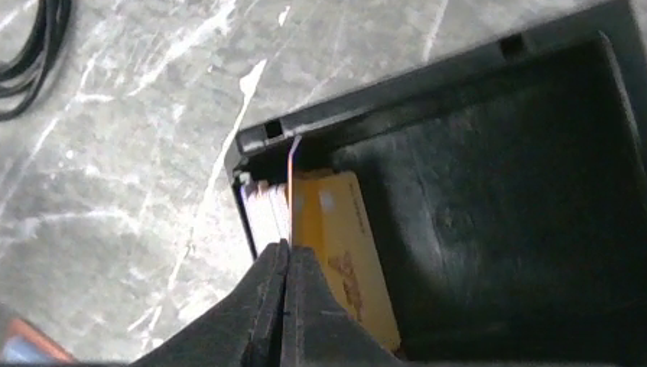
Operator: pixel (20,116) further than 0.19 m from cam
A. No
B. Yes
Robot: B
